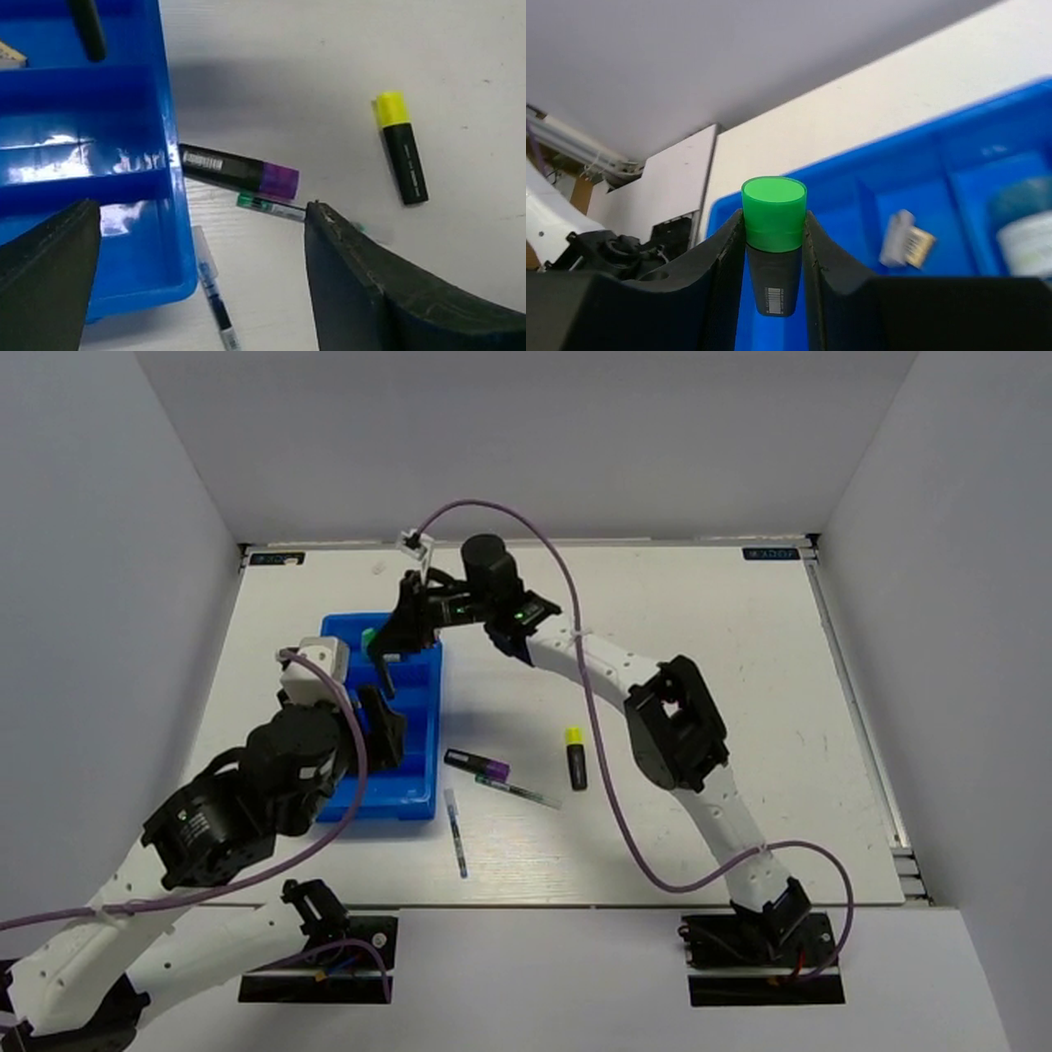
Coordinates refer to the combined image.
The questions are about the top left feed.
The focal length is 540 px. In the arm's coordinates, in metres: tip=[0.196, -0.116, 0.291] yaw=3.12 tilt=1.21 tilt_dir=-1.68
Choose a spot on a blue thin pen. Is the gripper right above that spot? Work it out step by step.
Blue thin pen: at (222, 318)
Where the gripper would land: (124, 285)
Offset right in the image ≈ 0.077 m
Offset up in the image ≈ -0.023 m
Image right, in the arm's axes = (cos(yaw), sin(yaw)) = (cos(3.12), sin(3.12)) = (-1.000, 0.022)
Image up, in the arm's axes = (-sin(yaw), cos(yaw)) = (-0.022, -1.000)
Move = offset right × image right + offset up × image up = 0.077 × (-1.000, 0.022) + (-0.023) × (-0.022, -1.000) = (-0.076, 0.025) m
Target = tip + move = (0.196, -0.116) + (-0.076, 0.025) = (0.120, -0.091) m
Distance to move = √((-0.076)² + 0.025²) = 0.080 m
Lined up (within 0.02 m)? 0.080 ≥ 0.02, so no
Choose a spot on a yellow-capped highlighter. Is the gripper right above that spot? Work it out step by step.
Yellow-capped highlighter: at (400, 145)
Where the gripper would land: (124, 285)
Offset right in the image ≈ 0.236 m
Offset up in the image ≈ 0.128 m
Image right, in the arm's axes = (cos(yaw), sin(yaw)) = (cos(3.12), sin(3.12)) = (-1.000, 0.022)
Image up, in the arm's axes = (-sin(yaw), cos(yaw)) = (-0.022, -1.000)
Move = offset right × image right + offset up × image up = 0.236 × (-1.000, 0.022) + 0.128 × (-0.022, -1.000) = (-0.239, -0.123) m
Target = tip + move = (0.196, -0.116) + (-0.239, -0.123) = (-0.043, -0.239) m
Distance to move = √((-0.239)² + (-0.123)²) = 0.269 m
Lined up (within 0.02 m)? 0.269 ≥ 0.02, so no
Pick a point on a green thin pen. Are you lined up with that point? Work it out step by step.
Green thin pen: at (291, 211)
Where the gripper would land: (124, 285)
Offset right in the image ≈ 0.134 m
Offset up in the image ≈ 0.064 m
Image right, in the arm's axes = (cos(yaw), sin(yaw)) = (cos(3.12), sin(3.12)) = (-1.000, 0.022)
Image up, in the arm's axes = (-sin(yaw), cos(yaw)) = (-0.022, -1.000)
Move = offset right × image right + offset up × image up = 0.134 × (-1.000, 0.022) + 0.064 × (-0.022, -1.000) = (-0.135, -0.061) m
Target = tip + move = (0.196, -0.116) + (-0.135, -0.061) = (0.061, -0.177) m
Distance to move = √((-0.135)² + (-0.061)²) = 0.148 m
Lined up (within 0.02 m)? 0.148 ≥ 0.02, so no
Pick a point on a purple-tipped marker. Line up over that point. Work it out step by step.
Purple-tipped marker: at (237, 170)
Where the gripper would land: (124, 285)
Offset right in the image ≈ 0.085 m
Offset up in the image ≈ 0.094 m
Image right, in the arm's axes = (cos(yaw), sin(yaw)) = (cos(3.12), sin(3.12)) = (-1.000, 0.022)
Image up, in the arm's axes = (-sin(yaw), cos(yaw)) = (-0.022, -1.000)
Move = offset right × image right + offset up × image up = 0.085 × (-1.000, 0.022) + 0.094 × (-0.022, -1.000) = (-0.087, -0.092) m
Target = tip + move = (0.196, -0.116) + (-0.087, -0.092) = (0.109, -0.208) m
Distance to move = √((-0.087)² + (-0.092)²) = 0.127 m
Lined up before the move (within 0.02 m)? 0.127 ≥ 0.02, so no
